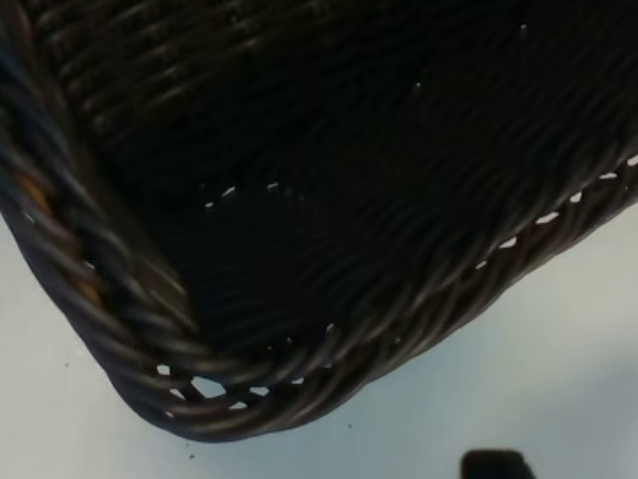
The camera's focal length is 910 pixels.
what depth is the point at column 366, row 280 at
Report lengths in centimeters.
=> 17
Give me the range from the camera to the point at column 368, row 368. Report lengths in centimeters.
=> 17
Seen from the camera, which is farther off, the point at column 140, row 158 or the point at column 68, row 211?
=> point at column 140, row 158
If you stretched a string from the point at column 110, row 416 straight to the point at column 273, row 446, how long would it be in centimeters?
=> 5
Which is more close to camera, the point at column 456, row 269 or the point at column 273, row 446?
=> point at column 456, row 269
